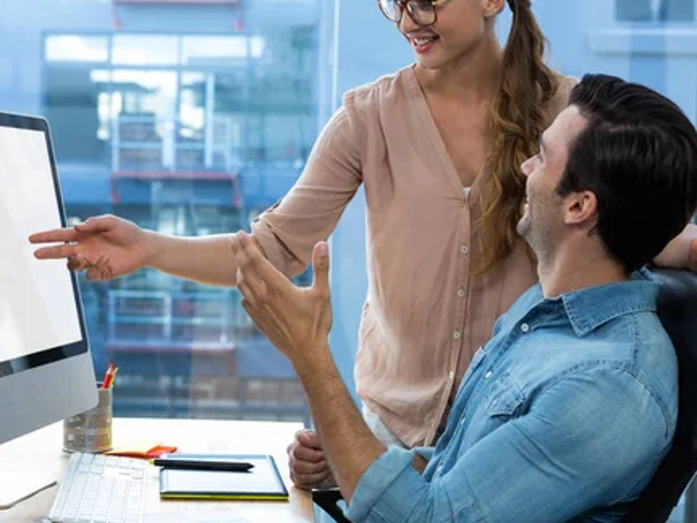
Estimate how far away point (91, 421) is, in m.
1.733
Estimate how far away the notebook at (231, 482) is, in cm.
152.1
